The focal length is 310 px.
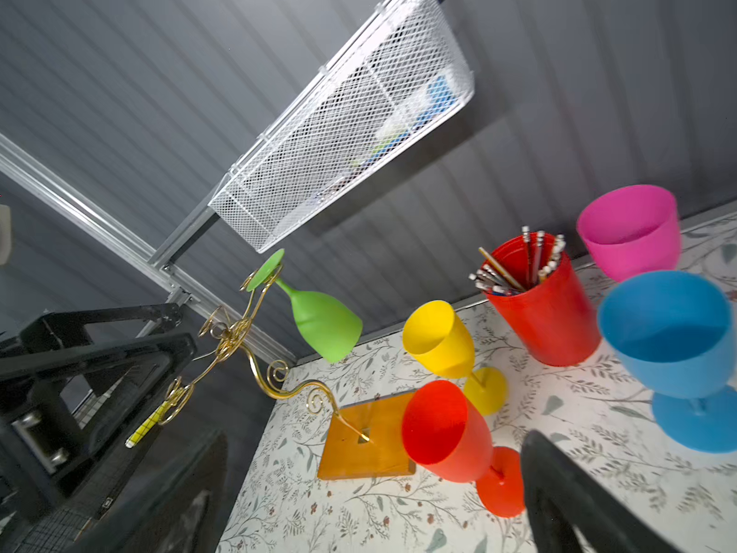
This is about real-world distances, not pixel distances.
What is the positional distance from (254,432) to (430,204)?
753mm

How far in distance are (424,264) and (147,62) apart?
562 millimetres

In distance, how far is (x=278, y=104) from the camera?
0.48m

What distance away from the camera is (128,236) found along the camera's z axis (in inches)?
30.09

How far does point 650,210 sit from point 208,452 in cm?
44.5

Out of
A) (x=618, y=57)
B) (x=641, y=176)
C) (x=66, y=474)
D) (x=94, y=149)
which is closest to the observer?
(x=66, y=474)

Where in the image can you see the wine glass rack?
(349, 459)

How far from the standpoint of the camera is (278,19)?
40.2 centimetres

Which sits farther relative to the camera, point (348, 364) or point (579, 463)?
point (348, 364)

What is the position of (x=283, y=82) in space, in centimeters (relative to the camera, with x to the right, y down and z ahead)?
(-12.6, -26.9, 45.5)

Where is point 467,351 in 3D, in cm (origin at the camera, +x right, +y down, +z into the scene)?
(13.1, 9.3, 41.3)

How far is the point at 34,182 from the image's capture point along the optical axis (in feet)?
2.20

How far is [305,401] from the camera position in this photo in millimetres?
806

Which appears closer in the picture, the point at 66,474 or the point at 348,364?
the point at 66,474

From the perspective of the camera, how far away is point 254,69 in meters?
0.45

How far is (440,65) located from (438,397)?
0.33 m

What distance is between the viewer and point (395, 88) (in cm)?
31.1

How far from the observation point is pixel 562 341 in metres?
0.40
